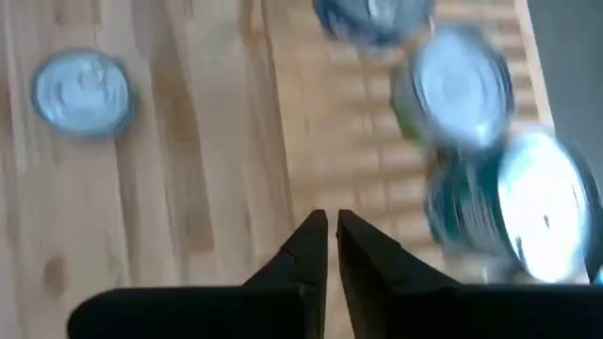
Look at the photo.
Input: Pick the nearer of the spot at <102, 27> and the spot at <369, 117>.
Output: the spot at <369, 117>
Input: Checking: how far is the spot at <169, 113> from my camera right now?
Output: 35.0 centimetres
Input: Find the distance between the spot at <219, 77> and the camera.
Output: 37.2 centimetres
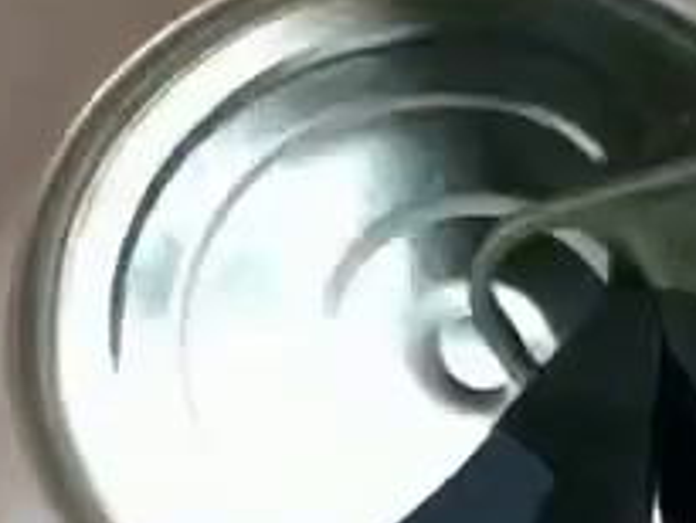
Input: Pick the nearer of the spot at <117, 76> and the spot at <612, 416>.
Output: the spot at <612, 416>
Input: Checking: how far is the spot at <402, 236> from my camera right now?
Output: 14.1 centimetres
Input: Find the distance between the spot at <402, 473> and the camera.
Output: 15.2 centimetres
